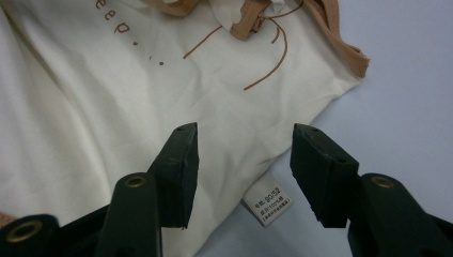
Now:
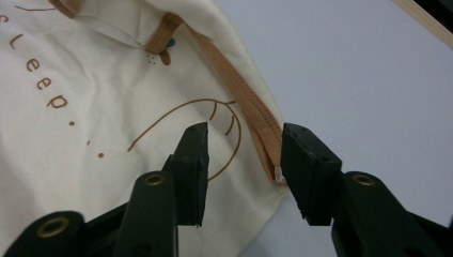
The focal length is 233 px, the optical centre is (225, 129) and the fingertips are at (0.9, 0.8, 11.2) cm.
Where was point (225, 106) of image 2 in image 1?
[270, 21]
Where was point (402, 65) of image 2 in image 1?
out of view
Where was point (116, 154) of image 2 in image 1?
[174, 61]
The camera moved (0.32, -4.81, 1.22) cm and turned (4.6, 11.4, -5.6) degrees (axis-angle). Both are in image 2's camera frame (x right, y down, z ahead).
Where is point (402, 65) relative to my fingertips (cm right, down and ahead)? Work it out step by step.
Same point in image 1: out of view, so can't triangulate
Depth by eye ≈ 22.6 cm
Right of the camera ≈ 17.4 cm
Down from the camera ≈ -6.2 cm
Offset = (right, down, depth) - fingertips = (17.4, -6.2, 22.6) - (0.9, 0.8, 11.2) = (16.5, -7.0, 11.4) cm
Between the fingers? no
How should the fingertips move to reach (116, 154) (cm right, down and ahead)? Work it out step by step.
Same point in image 1: (174, 61)
Lens distortion: small
Without the rotation = (174, 61) rotated by (-4.6, -11.4, 5.6) degrees = (131, 70)
Parallax in y = 70 - 154 = -84 px
Pixels from centre = 70 - 129 = -59 px
Depth = (focal length * move down - pixels from centre * move ahead) / parallax = (233 * (-4.81) - (-59) * 1.22) / (-84) = (-1120.73 - (-71.98)) / (-84) = -1048.75 / (-84) = 12.5 cm
Right of the camera = (x - centre x) * depth / focal length = (116 - 225) * 12.5 / 233 = -5.8 cm
Down from the camera = (y - centre y) * depth / focal length = (154 - 129) * 12.5 / 233 = 1.3 cm
Offset = (right, down, depth) - fingertips = (-5.8, 1.3, 12.5) - (0.9, 0.8, 11.2) = (-6.7, 0.5, 1.3) cm
Between the fingers? no
